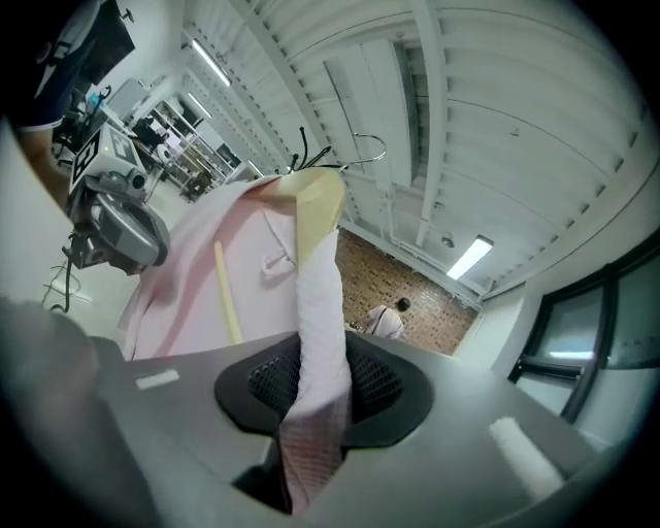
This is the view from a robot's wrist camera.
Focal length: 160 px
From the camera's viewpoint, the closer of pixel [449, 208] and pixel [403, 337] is pixel [449, 208].
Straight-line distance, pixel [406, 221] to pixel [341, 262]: 1.72 m.
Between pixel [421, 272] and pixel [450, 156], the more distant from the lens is pixel [421, 272].
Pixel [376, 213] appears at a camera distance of 3.23 m.
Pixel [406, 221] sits 2.58 m from the camera.
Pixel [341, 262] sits 3.68 m from the camera.
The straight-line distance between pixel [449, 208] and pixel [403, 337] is 2.28 m.
